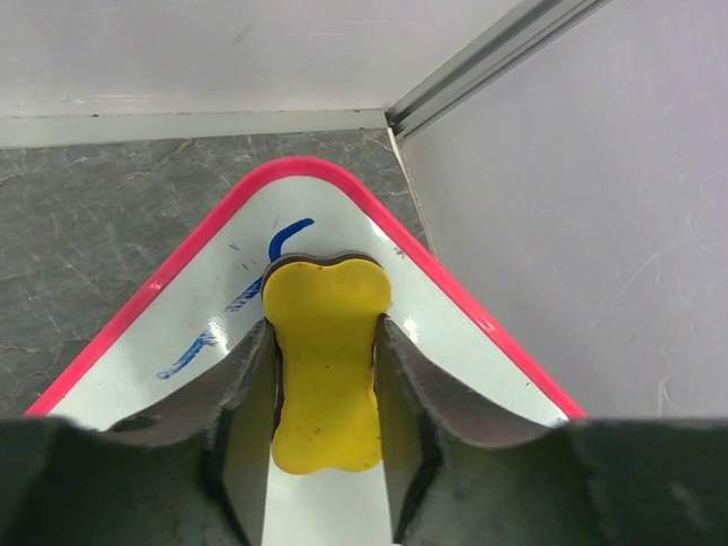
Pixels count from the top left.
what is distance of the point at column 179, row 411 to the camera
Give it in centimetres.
From where the picture was taken, the point at column 179, row 411 is about 7.8 centimetres away.
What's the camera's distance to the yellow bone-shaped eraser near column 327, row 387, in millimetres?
The camera is separated from the yellow bone-shaped eraser near column 327, row 387 by 144 millimetres.
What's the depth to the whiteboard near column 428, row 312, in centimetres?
The estimated depth of the whiteboard near column 428, row 312 from the camera is 16.2 centimetres.
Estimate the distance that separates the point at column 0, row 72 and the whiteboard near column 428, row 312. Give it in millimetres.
A string stretched from the point at column 0, row 72 to the whiteboard near column 428, row 312 would measure 277 millimetres.
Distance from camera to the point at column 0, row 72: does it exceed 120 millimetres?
yes
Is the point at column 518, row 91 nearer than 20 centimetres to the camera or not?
no
